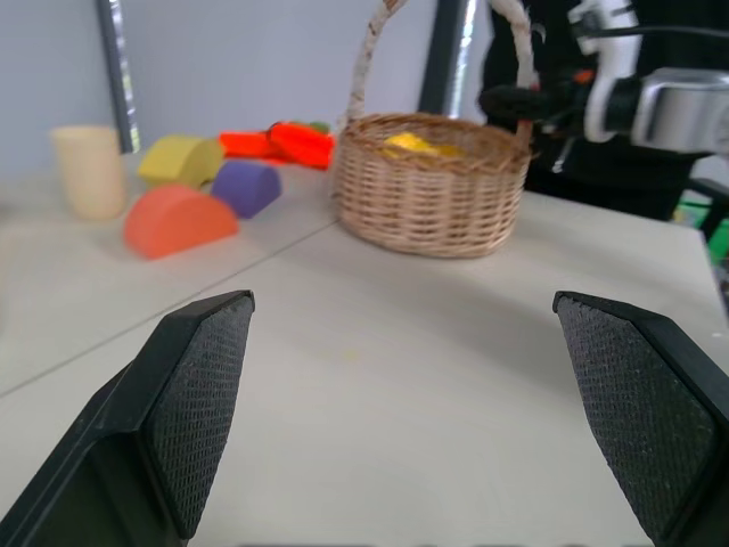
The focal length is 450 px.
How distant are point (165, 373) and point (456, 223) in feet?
1.294

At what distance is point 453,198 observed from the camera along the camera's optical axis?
0.425 meters

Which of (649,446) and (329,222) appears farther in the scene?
(329,222)

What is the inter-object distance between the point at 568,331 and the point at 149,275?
0.368 meters

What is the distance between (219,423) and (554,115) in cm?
39.0

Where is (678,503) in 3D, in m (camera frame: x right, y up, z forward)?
(0.045, -0.033, 0.064)

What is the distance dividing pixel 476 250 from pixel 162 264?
30.0cm

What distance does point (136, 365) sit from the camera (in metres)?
0.067

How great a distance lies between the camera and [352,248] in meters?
0.459

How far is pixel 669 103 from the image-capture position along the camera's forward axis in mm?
330

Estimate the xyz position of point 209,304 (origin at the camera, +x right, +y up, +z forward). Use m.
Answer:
(-0.030, -0.006, 0.085)

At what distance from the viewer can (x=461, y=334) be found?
336 millimetres

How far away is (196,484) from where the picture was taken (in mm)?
70

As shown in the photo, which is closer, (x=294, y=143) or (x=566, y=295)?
(x=566, y=295)

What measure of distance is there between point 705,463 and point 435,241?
386mm

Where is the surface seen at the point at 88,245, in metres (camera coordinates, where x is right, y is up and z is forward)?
(-0.266, 0.028, 0.429)

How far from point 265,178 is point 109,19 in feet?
2.030

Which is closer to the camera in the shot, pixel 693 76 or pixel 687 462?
pixel 687 462

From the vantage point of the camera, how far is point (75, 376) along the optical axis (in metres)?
0.271

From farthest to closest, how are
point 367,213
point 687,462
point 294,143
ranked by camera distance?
point 294,143 → point 367,213 → point 687,462

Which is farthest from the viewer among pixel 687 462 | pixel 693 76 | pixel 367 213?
pixel 367 213

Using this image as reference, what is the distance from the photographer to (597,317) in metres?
0.083

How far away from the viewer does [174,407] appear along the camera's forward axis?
0.065 m
